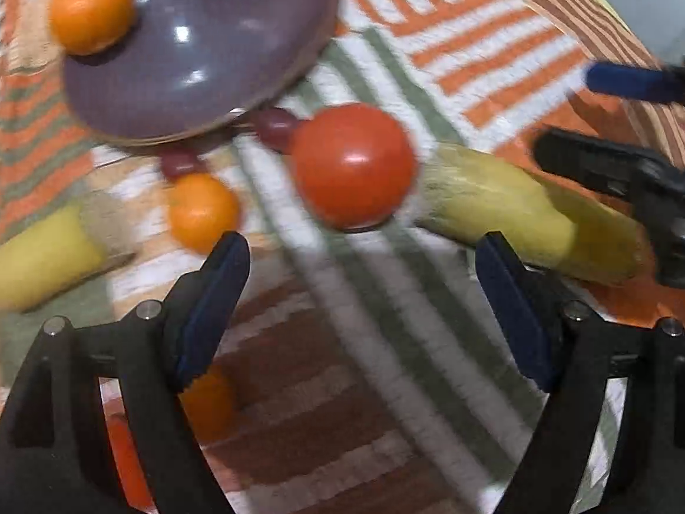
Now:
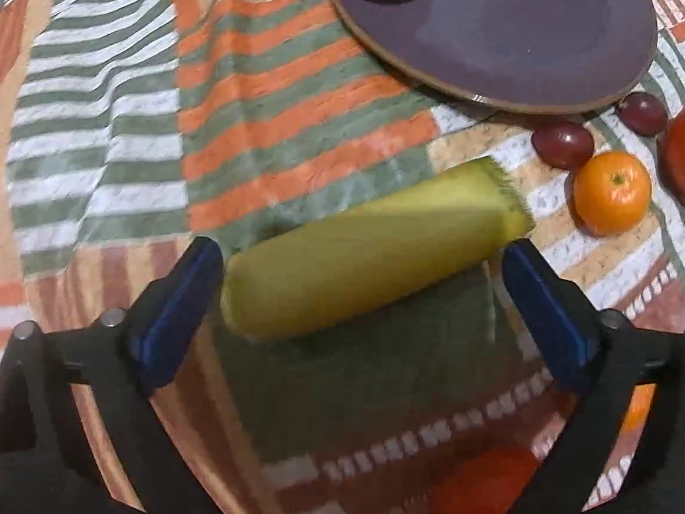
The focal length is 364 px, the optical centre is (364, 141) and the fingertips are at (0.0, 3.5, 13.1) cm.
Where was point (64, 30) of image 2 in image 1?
out of view
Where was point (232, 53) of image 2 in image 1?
[5, 118]
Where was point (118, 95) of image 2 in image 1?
out of view
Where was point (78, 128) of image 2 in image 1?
out of view
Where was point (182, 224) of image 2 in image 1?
out of view
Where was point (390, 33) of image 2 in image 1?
[88, 91]
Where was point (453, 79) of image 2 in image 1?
[101, 125]
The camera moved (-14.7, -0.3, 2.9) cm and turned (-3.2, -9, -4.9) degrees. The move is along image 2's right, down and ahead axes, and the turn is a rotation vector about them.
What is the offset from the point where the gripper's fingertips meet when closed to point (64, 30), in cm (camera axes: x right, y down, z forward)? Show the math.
Same point in image 1: out of view, so can't triangulate
Depth ≈ 18.1 cm
Right of the camera ≈ -21.1 cm
Down from the camera ≈ -7.8 cm
From the fingertips = (right, down, depth) - fingertips = (-21.1, -7.8, 18.1) - (0.0, 3.5, 13.1) = (-21.1, -11.3, 5.0) cm
Would the fingertips close on that exact spot? no
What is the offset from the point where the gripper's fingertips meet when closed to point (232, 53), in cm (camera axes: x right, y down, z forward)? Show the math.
Same point in image 1: (5, 118)
Lens distortion: too large to triangulate
Depth ≈ 15.7 cm
Right of the camera ≈ -6.1 cm
Down from the camera ≈ -4.1 cm
From the fingertips = (right, down, depth) - fingertips = (-6.1, -4.1, 15.7) - (0.0, 3.5, 13.1) = (-6.1, -7.6, 2.6) cm
Would the fingertips close on that exact spot? no
